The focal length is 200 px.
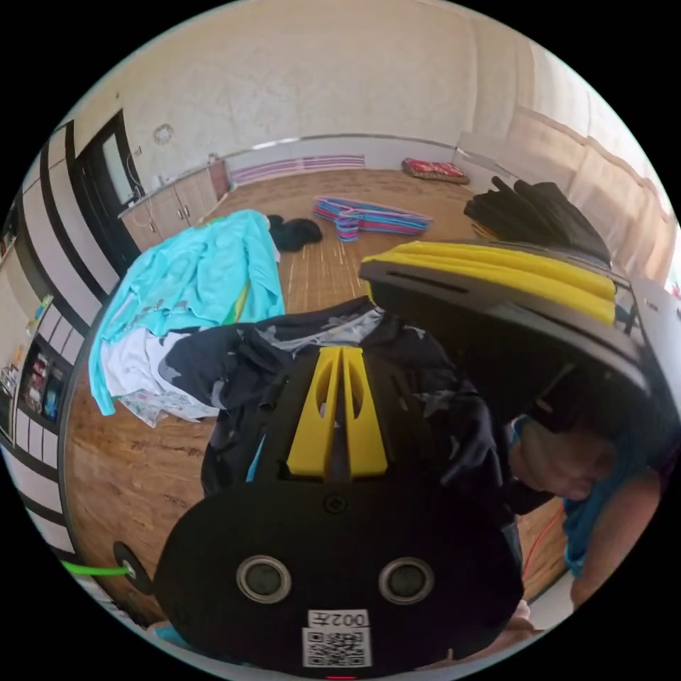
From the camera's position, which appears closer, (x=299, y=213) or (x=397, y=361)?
(x=397, y=361)

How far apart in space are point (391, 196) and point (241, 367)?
1285 mm

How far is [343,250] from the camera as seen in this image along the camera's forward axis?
61.9 centimetres

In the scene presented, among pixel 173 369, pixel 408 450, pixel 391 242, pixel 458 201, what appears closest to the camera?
pixel 408 450

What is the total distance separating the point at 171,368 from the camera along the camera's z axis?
0.309 m

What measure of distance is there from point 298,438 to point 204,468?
27.3 cm

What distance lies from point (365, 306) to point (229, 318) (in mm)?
304

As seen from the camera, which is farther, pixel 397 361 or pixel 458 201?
pixel 458 201

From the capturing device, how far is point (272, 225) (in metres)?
0.665

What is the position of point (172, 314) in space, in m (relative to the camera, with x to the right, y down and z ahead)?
(-0.420, -0.078, 0.380)

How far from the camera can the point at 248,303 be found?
1.448 feet

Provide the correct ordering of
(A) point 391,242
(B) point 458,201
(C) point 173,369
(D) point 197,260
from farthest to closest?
(B) point 458,201
(A) point 391,242
(D) point 197,260
(C) point 173,369

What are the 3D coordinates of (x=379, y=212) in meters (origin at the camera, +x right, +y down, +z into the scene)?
(0.131, -0.479, 0.619)

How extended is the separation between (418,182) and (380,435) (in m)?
2.004

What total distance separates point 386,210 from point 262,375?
73.6 centimetres

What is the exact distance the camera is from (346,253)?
0.606 metres

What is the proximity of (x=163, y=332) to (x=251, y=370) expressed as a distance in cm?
29.0

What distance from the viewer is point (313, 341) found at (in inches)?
15.17

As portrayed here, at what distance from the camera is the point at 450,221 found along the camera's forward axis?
813mm

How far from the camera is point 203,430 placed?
0.850 m

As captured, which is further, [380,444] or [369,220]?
[369,220]

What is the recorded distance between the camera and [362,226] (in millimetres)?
683

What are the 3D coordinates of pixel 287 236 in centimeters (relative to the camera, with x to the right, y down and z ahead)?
(-18.8, -37.0, 60.3)
